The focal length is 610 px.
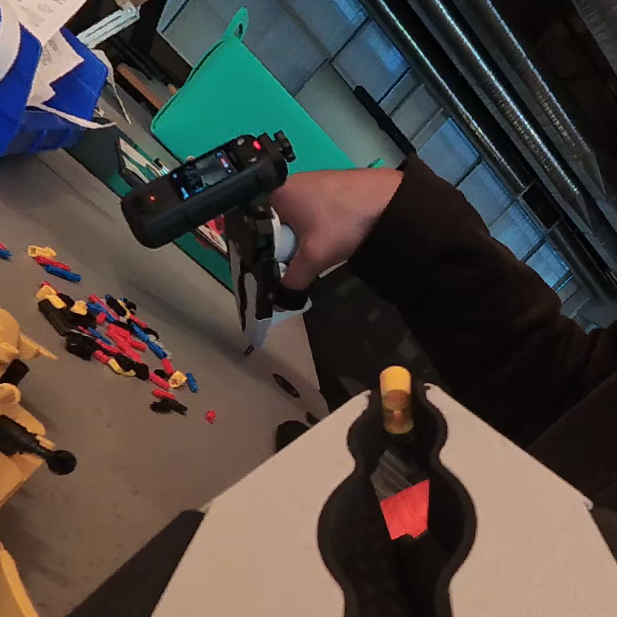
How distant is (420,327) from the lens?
51.3 cm

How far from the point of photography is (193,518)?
93 millimetres

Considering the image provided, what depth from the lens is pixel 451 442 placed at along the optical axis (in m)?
0.11

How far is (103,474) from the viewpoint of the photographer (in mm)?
289

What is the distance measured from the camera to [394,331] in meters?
1.13

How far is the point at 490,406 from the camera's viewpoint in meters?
0.49

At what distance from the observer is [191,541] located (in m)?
0.09
